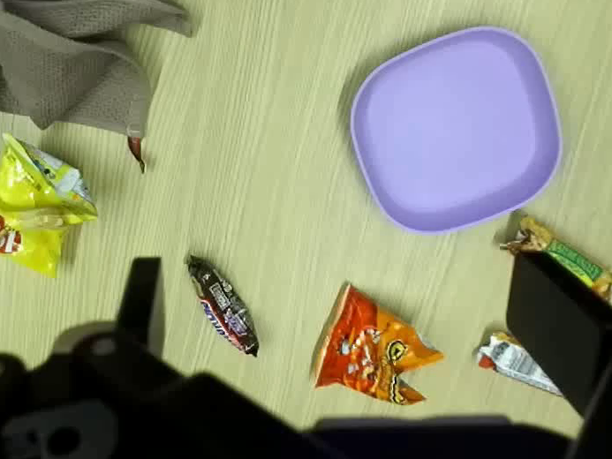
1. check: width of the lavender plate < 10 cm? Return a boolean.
false
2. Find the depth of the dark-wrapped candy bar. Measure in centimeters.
about 68.5 cm
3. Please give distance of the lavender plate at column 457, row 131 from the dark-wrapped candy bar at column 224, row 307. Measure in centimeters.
about 29.6 cm
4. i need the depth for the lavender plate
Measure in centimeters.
about 63.7 cm
